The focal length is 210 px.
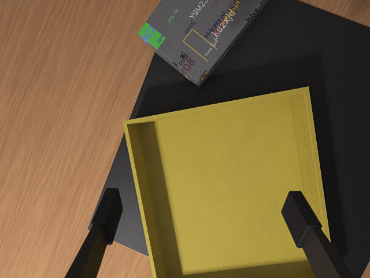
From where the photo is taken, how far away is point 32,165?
290 millimetres

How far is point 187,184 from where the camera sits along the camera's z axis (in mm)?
271

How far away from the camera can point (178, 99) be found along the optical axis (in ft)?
0.88

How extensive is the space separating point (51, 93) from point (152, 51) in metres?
0.15

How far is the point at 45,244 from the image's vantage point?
0.974 ft

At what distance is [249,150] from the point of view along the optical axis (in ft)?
0.86

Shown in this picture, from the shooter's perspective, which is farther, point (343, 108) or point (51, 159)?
point (51, 159)

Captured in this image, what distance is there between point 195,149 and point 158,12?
0.16 m

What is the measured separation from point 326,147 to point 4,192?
1.420ft

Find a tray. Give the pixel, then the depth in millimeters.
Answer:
(226, 186), 267 millimeters

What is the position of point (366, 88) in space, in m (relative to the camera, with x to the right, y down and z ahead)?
(0.214, -0.059, 0.250)

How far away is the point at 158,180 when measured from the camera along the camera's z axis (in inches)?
10.77

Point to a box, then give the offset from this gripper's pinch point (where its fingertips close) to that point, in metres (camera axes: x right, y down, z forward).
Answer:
[197,32], offset (0.005, -0.148, 0.117)

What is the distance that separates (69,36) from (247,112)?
9.72 inches

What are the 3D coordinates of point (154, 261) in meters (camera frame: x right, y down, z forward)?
(-0.036, 0.140, 0.243)

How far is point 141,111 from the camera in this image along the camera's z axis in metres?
0.27

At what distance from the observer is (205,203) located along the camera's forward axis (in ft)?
0.89

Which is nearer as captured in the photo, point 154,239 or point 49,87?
point 154,239
